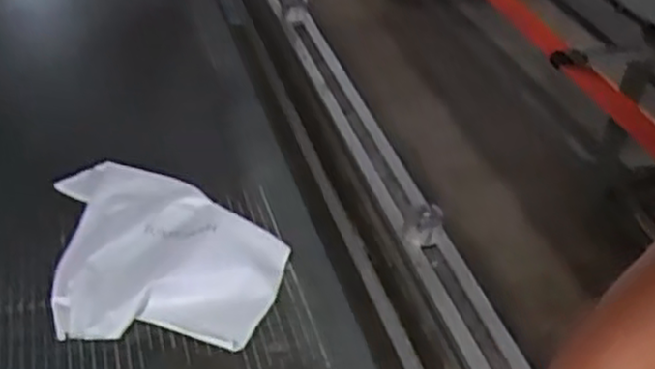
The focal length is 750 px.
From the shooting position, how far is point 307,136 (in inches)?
34.84

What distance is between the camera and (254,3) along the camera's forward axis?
3.647 ft

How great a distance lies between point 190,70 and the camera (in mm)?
1106

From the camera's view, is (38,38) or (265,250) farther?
(38,38)

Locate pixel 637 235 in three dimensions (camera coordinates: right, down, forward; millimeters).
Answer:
(754, 124, 1846)

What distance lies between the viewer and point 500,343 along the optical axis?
2.228 feet

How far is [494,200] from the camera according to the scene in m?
1.793

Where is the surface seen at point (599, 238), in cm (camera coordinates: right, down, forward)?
(66.1, 13.1, 184.2)

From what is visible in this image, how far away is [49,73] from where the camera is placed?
114.9 cm

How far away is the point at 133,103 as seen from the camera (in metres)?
1.185

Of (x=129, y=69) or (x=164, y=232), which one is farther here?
(x=129, y=69)

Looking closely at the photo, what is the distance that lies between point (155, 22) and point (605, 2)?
92.0 cm

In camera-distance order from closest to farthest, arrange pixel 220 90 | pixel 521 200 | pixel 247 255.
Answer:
pixel 247 255 < pixel 220 90 < pixel 521 200

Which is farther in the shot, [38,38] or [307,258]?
[38,38]

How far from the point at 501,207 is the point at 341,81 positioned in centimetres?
94.9

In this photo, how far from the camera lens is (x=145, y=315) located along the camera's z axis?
26.13 inches

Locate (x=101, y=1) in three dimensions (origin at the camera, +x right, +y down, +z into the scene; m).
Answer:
(-0.318, -0.257, 1.055)

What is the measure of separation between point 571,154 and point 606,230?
204 mm

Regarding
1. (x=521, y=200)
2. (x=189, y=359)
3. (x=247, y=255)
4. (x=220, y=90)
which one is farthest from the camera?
(x=521, y=200)

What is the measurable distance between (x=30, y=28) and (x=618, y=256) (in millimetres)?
1403

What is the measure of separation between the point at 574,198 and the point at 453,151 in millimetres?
338

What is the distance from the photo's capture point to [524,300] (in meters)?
1.753

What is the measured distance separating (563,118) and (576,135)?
0.055 meters
